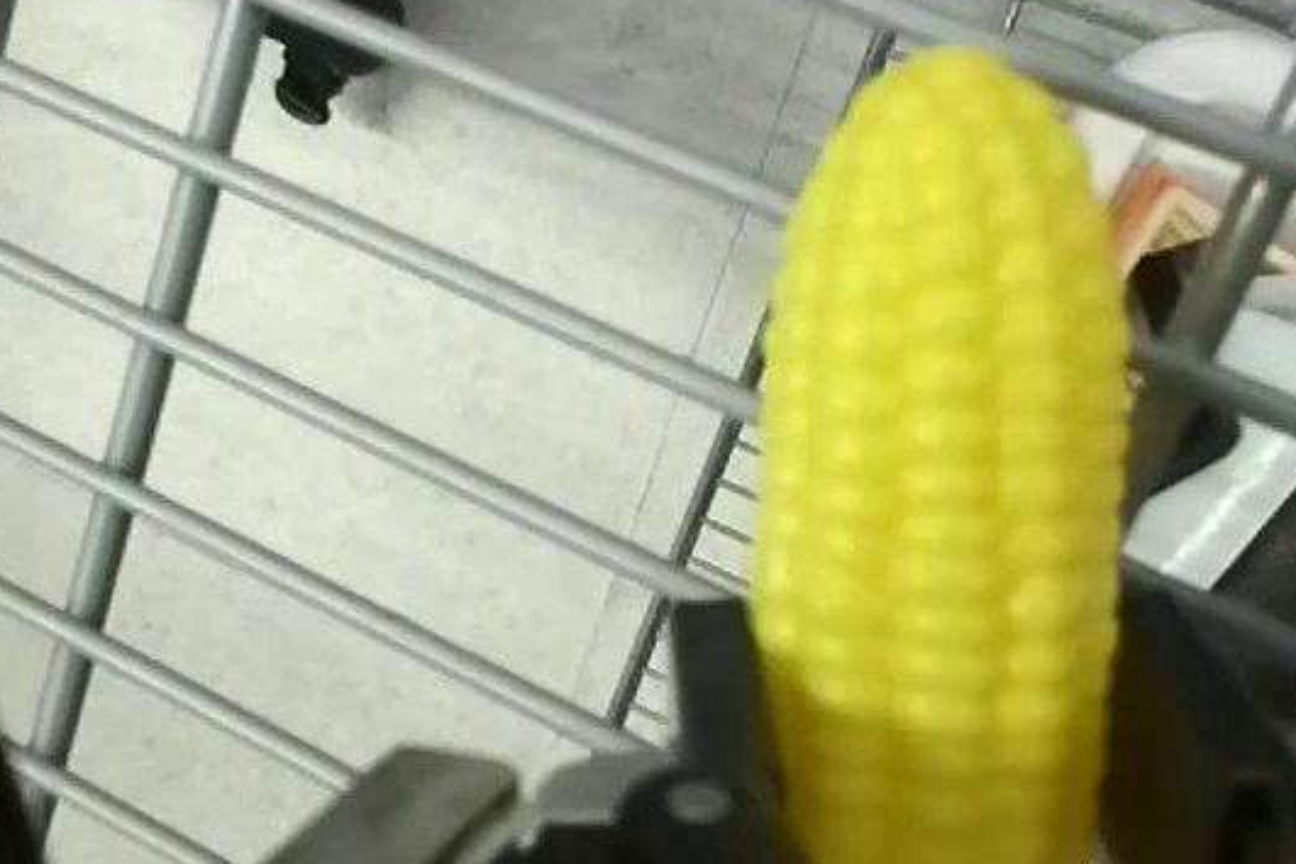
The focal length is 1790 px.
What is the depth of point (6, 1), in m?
0.224
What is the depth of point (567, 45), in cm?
93.6
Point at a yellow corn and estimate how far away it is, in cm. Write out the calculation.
Pixel: (943, 391)
Opposite edges: (757, 545), (1113, 563)
Span in the image = √((1113 − 757)² + (563 − 545)²) = 356 px
True span ≈ 3.1 cm
Distance from the camera = focal length × true span ÷ span in the image = 1790 × 3.1 ÷ 356 = 15.6 cm
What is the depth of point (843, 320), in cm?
15.3
